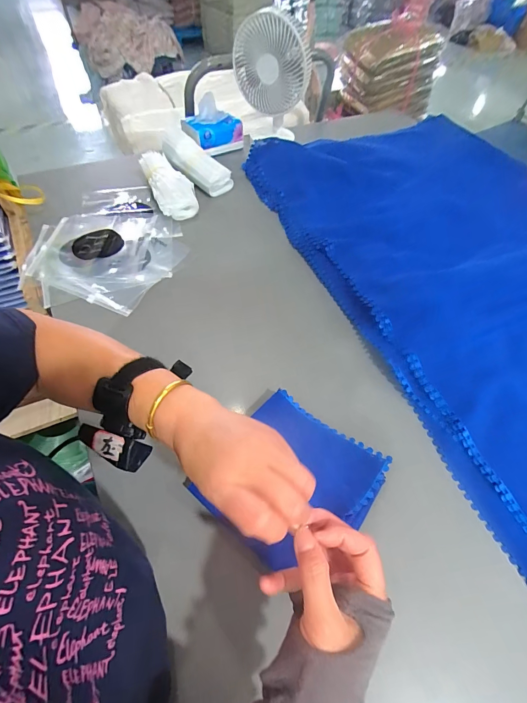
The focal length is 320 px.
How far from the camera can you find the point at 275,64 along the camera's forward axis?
0.794 metres

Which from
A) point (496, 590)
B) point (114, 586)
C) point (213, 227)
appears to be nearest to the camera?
point (114, 586)

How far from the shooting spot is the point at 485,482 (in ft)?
1.343

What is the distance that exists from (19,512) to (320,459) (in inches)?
12.83

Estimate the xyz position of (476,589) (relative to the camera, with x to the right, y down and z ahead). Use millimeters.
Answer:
(262, 294, 372)

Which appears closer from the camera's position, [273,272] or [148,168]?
[273,272]

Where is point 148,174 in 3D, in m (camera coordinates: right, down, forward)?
(-0.259, -0.396, 0.771)

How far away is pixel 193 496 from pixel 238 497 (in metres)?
0.232

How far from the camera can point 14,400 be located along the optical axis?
0.308 m

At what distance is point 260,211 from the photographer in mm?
765

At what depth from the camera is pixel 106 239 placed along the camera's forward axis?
0.673 m

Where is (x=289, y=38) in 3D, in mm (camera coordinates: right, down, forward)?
(57, -664, 739)

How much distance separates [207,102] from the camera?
2.947 feet

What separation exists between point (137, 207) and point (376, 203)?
0.534 metres

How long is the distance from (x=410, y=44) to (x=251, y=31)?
1032 mm

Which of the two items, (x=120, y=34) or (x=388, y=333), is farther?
(x=120, y=34)

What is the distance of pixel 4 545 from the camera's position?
0.631 ft

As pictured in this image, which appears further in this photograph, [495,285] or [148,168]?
[148,168]

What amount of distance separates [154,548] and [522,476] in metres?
0.473

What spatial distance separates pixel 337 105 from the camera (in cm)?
161.7

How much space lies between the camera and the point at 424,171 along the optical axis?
0.835 m

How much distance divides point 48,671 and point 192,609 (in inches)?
6.74

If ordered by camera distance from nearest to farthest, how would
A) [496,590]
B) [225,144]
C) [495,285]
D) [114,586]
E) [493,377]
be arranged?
[114,586] < [496,590] < [493,377] < [495,285] < [225,144]
